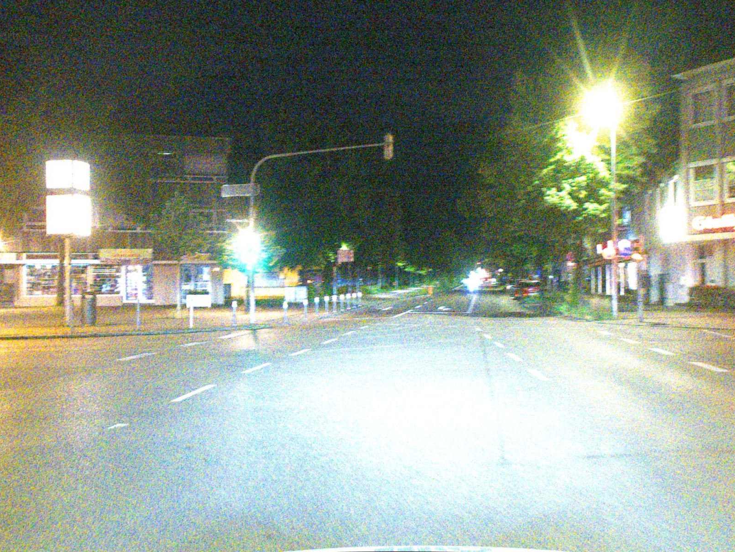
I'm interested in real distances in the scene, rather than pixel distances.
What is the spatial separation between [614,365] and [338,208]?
128 feet

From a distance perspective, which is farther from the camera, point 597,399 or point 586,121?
point 586,121

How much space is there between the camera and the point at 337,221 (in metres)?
56.0

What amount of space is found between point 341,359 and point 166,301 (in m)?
35.1

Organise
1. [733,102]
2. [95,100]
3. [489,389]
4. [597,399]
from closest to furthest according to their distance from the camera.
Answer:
[597,399] → [489,389] → [733,102] → [95,100]

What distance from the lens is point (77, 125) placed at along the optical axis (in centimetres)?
4067

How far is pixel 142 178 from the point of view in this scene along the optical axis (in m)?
46.9

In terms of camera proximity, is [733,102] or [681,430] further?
[733,102]

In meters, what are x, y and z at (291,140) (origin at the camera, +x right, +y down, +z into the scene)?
(-5.37, -9.09, 52.36)

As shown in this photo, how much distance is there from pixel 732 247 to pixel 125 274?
35.2 metres

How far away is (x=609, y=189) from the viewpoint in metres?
31.8

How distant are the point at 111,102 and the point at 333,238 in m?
18.8

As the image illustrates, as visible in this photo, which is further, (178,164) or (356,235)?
(356,235)

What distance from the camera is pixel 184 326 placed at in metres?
26.3

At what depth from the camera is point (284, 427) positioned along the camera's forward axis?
7.87 metres

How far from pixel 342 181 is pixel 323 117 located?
9.84 metres

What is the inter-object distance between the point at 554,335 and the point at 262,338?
8.75 m

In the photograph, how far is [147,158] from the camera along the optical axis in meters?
46.9

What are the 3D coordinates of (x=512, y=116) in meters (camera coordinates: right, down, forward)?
(6.71, -7.01, 33.98)

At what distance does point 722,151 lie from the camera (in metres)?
31.2

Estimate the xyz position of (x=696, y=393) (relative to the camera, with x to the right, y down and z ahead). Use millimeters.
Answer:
(4695, 1598, 10449)

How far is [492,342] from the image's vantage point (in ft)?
63.1

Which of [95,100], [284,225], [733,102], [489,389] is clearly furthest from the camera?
[284,225]
